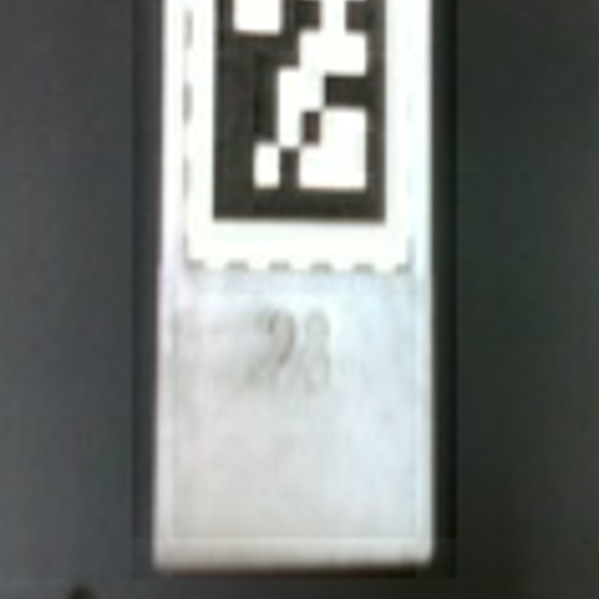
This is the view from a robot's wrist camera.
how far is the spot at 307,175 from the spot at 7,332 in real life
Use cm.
5.2
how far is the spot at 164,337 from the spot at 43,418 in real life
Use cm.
3.6
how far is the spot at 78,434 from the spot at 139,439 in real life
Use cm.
0.8
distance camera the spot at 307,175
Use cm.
9.0
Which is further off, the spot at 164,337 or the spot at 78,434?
spot at 78,434
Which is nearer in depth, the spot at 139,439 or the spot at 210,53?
spot at 210,53
